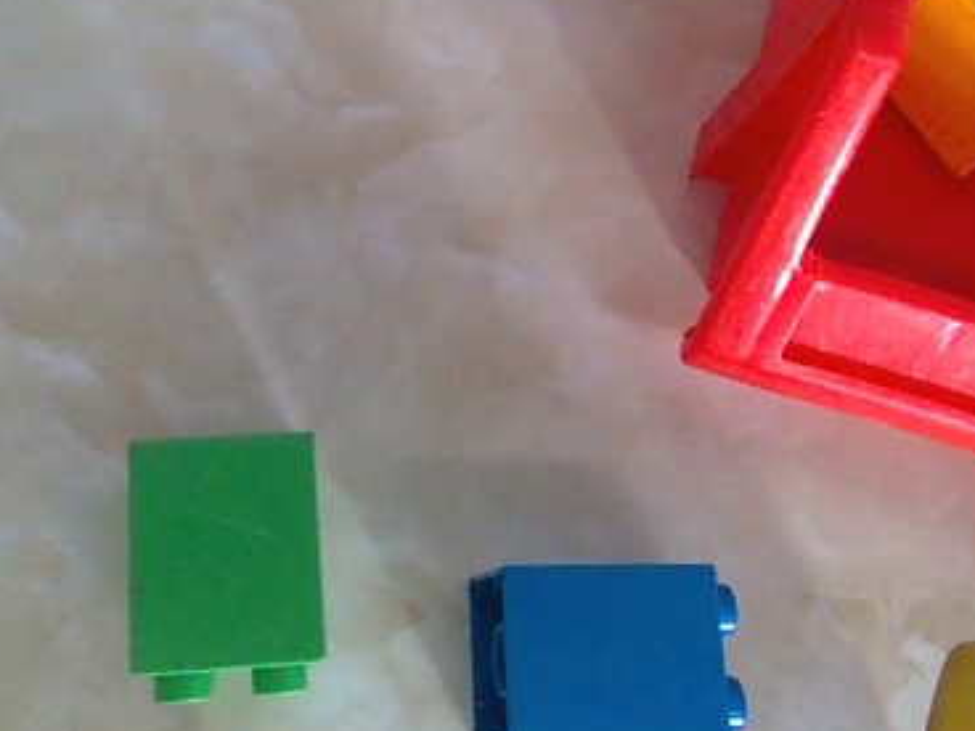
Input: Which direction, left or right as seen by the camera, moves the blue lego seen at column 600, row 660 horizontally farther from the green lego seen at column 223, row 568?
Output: right
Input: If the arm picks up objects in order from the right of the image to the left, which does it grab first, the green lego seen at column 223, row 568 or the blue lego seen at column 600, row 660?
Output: the blue lego
